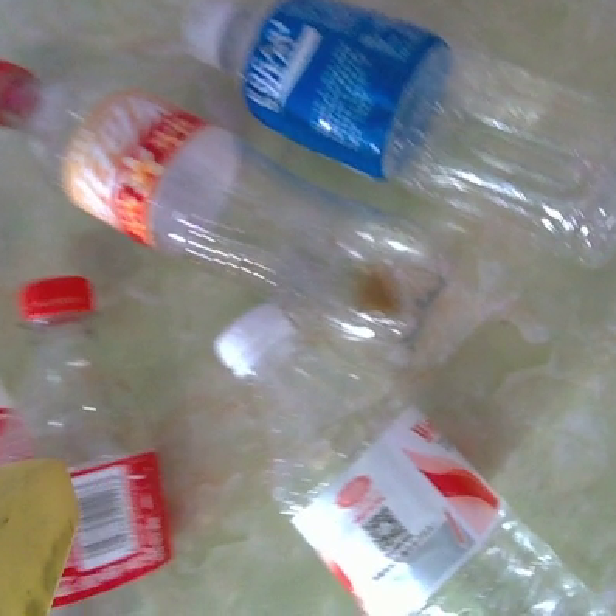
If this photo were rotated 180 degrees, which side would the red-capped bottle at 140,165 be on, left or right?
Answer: Right
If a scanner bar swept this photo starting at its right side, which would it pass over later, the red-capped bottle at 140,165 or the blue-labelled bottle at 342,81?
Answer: The red-capped bottle
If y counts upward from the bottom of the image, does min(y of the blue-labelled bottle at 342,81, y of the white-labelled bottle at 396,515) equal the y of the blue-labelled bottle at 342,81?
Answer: No
